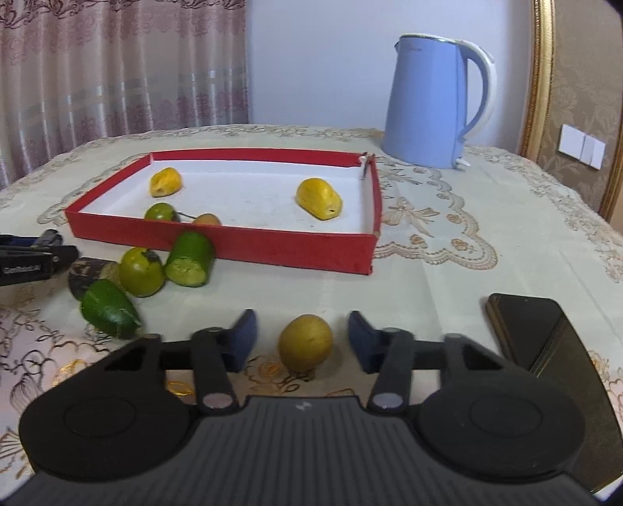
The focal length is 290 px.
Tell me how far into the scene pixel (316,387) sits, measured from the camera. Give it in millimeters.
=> Looks like 134 millimeters.
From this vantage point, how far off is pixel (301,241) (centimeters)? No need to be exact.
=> 20 centimeters or so.
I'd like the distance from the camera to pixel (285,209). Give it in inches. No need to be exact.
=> I'd estimate 12 inches.
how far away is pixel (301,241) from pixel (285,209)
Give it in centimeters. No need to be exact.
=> roughly 10 centimeters
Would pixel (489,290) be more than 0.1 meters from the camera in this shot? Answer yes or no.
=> Yes
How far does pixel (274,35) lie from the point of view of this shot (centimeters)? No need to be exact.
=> The camera is 109 centimeters from pixel (274,35).
